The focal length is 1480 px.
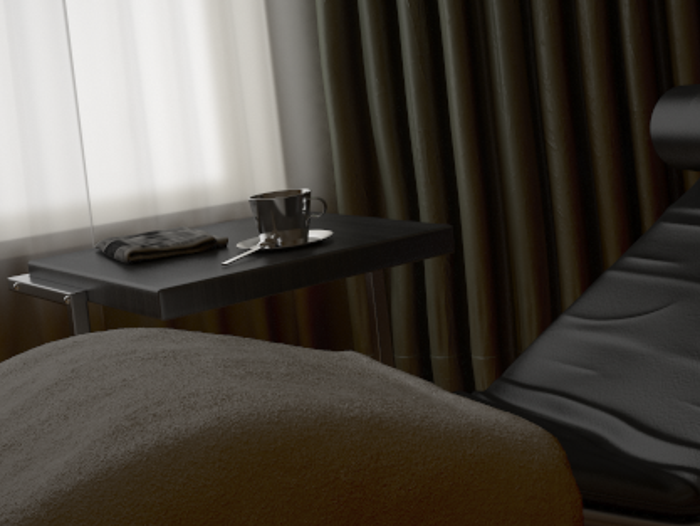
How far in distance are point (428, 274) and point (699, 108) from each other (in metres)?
1.19

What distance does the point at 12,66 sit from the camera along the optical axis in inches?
120

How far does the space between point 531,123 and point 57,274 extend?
1106 millimetres

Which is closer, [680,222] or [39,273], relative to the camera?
[680,222]

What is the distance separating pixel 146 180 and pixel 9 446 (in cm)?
170

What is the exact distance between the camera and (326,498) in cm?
140

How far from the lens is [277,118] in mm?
3284

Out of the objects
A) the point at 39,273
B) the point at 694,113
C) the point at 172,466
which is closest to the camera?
the point at 172,466

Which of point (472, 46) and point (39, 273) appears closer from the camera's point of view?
point (39, 273)

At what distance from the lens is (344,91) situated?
324cm

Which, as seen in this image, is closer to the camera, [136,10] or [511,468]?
[511,468]

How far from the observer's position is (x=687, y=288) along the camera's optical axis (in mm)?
1989

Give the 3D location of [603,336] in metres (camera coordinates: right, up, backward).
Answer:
(0.35, -0.10, -2.03)

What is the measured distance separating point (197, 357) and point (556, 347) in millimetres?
596

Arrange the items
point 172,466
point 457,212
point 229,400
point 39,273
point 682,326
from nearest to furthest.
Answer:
point 172,466 < point 229,400 < point 682,326 < point 39,273 < point 457,212

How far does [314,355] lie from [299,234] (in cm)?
44

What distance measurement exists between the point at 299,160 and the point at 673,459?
1.75 m

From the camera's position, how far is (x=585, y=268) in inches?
122

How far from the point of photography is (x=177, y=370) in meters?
1.62

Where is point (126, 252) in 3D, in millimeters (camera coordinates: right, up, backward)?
(-339, 19, -2337)

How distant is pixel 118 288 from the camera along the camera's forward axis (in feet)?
7.26

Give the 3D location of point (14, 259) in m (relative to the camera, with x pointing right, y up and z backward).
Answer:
(-0.68, 0.01, -3.15)

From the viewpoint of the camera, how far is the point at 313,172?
3356 mm
